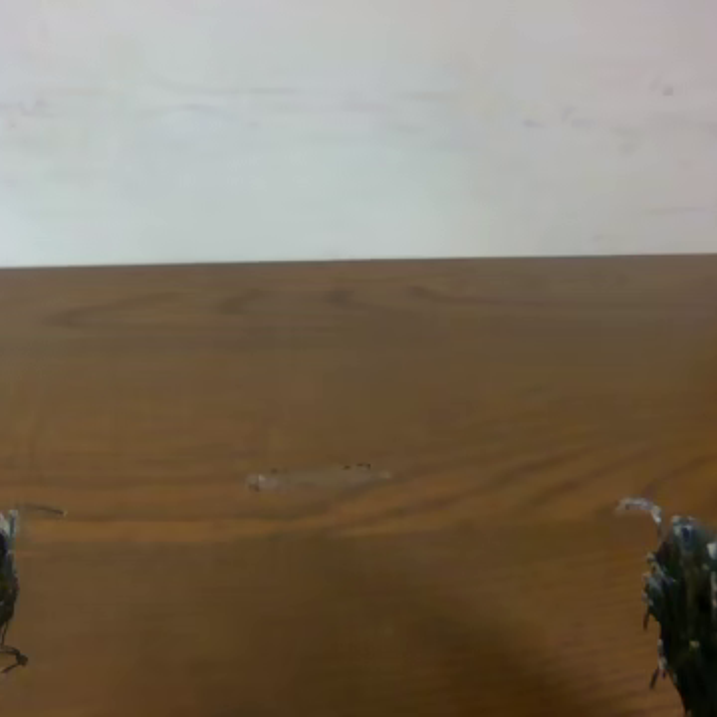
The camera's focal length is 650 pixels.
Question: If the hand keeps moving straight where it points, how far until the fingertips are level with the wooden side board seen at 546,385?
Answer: 338 millimeters

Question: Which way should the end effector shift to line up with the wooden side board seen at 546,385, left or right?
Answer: Right

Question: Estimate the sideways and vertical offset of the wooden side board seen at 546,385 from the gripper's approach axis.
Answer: 161 millimeters right and 138 millimeters down

